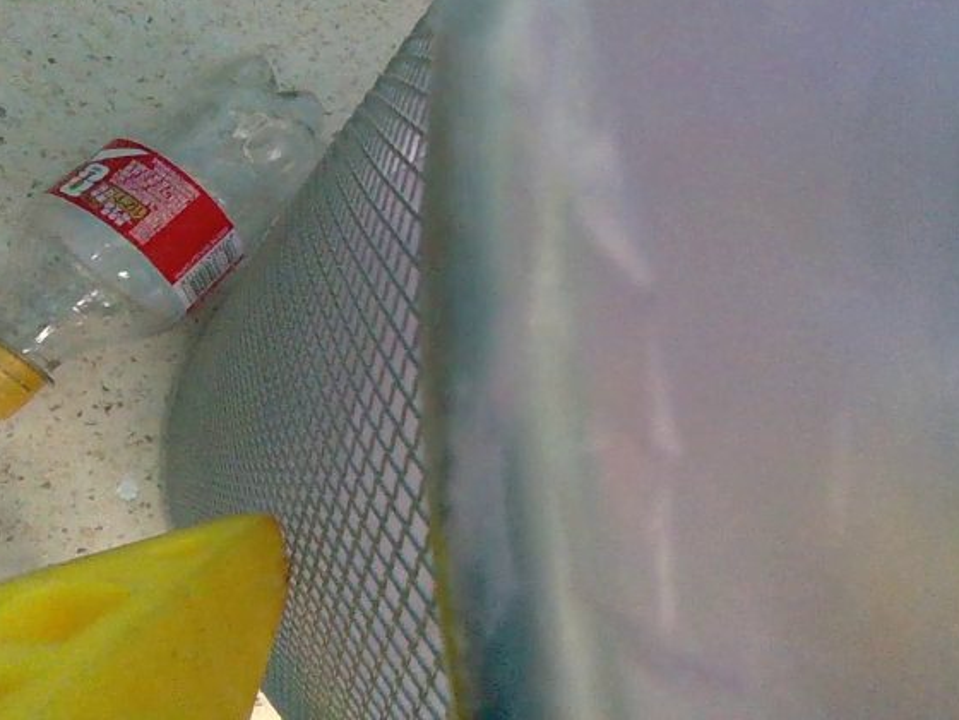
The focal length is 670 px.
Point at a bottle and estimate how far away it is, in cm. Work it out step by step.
Location: (136, 235)
Edges: (86, 163), (190, 307)
Span in pixels = sqrt((190 - 86)^2 + (307 - 163)^2) = 178 px
Real span: about 5.9 cm
Distance from the camera = focal length * real span / span in pixels = 670 * 5.9 / 178 = 22.2 cm
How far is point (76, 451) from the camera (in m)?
0.246
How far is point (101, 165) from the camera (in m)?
0.224
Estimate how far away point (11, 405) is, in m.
0.209
